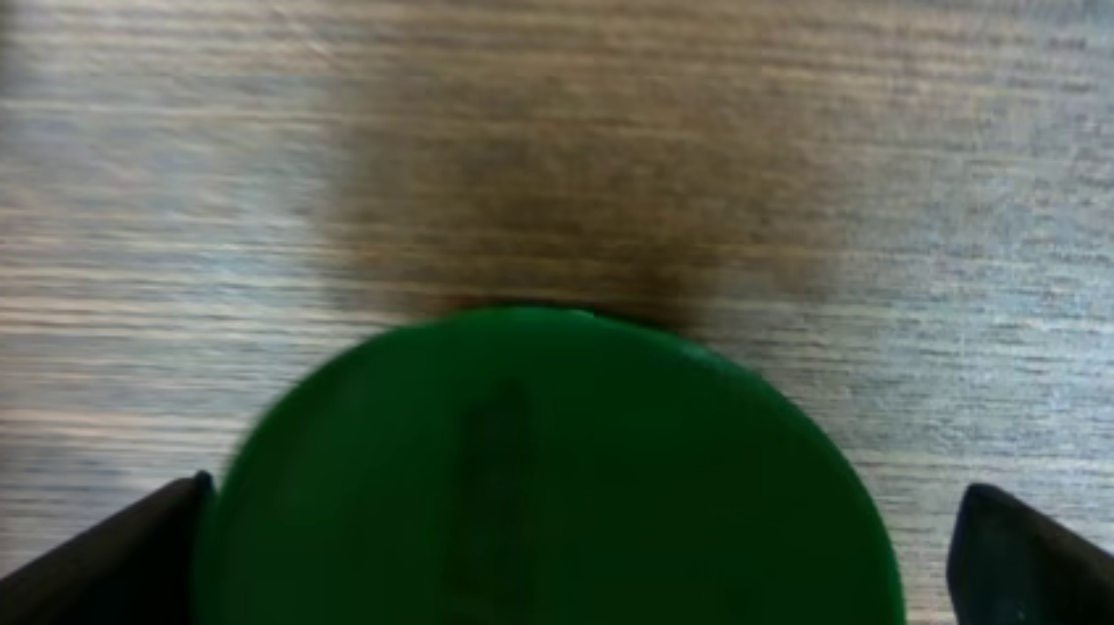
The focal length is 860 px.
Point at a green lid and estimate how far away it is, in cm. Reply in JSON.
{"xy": [537, 502], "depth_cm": 8.5}
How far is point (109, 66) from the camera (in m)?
0.10
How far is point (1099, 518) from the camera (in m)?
0.13
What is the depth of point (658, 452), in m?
0.09
